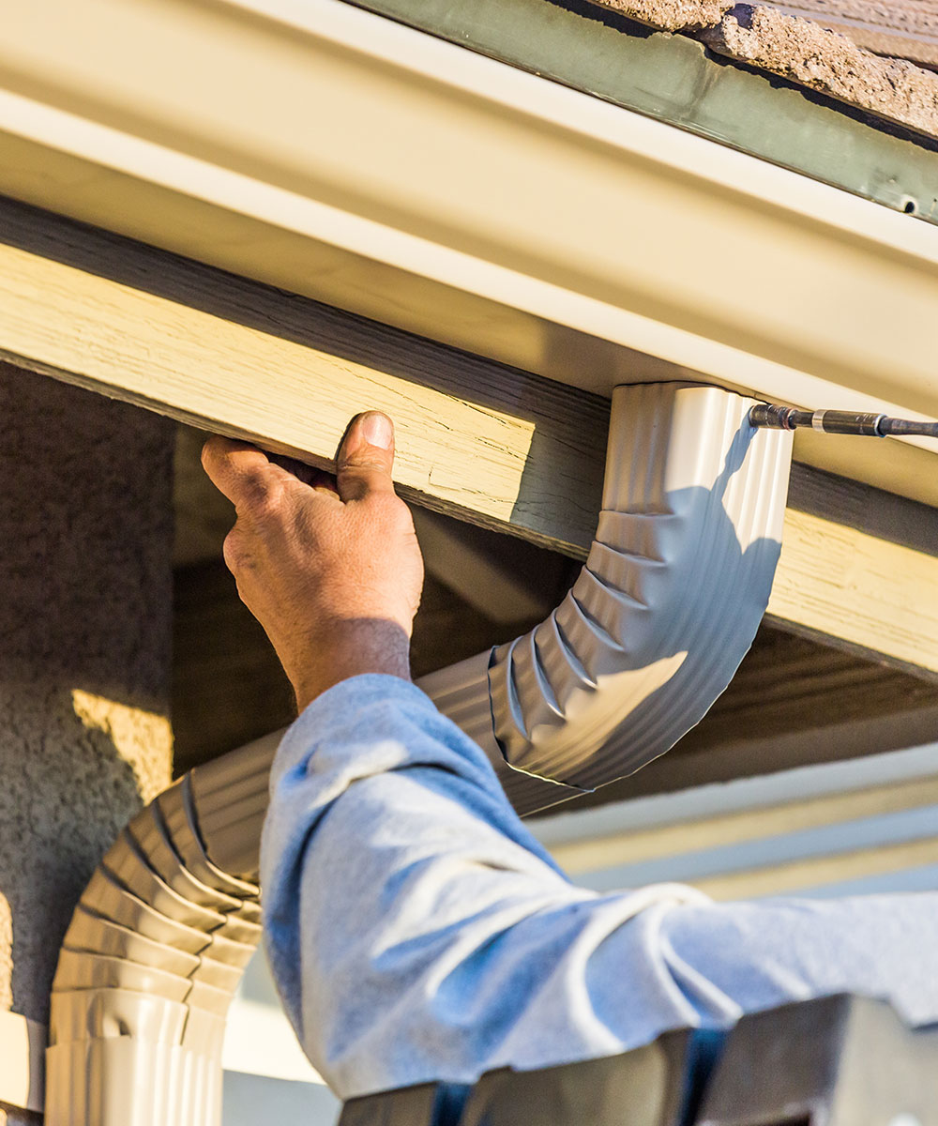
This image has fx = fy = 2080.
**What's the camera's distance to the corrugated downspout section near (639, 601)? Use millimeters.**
Approximately 1092 mm.

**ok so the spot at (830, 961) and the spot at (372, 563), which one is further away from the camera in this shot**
The spot at (372, 563).

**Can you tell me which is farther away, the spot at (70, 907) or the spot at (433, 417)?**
The spot at (70, 907).

